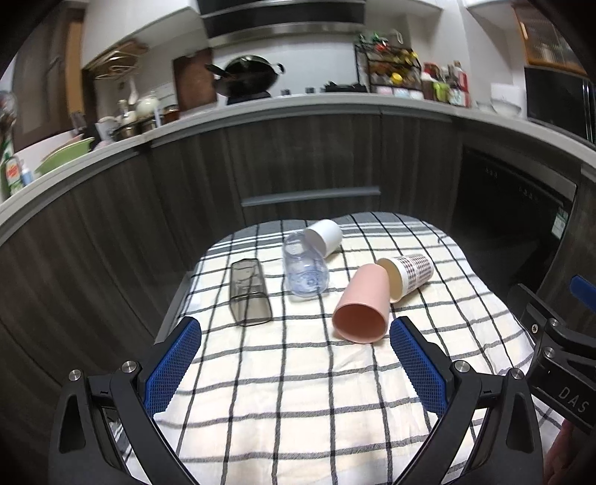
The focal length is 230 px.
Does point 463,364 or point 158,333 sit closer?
point 463,364

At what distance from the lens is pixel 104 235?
1.813 feet

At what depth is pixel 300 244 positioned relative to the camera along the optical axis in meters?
0.401

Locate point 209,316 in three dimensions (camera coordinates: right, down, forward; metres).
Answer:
(-0.144, 0.104, 0.357)

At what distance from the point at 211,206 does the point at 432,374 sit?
991 millimetres

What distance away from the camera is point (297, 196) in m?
0.915

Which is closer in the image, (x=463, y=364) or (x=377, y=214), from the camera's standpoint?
(x=463, y=364)

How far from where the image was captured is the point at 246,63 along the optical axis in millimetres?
663

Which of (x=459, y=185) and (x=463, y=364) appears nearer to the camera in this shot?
(x=463, y=364)

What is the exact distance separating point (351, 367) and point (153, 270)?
880 millimetres

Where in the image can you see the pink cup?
(360,309)

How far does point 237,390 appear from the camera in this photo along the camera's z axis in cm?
24.6

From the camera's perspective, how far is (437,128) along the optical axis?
2.373 feet

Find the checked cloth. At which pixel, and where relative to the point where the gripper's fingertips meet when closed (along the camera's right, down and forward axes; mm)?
[298,391], offset (4, 131, 110)

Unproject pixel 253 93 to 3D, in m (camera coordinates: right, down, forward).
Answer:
(-0.195, -0.748, 0.866)

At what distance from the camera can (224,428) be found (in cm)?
20.0

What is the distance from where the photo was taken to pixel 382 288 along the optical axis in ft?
0.958

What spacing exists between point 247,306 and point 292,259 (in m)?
0.107

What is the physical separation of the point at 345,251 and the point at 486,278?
2.490 ft
